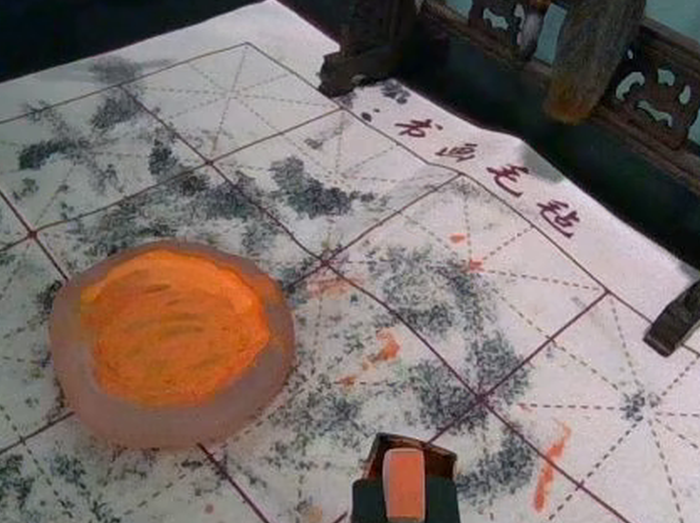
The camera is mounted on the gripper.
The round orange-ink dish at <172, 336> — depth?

About 26.4 centimeters from the camera.

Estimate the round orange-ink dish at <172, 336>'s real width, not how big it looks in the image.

I'd say 9.2 centimeters.

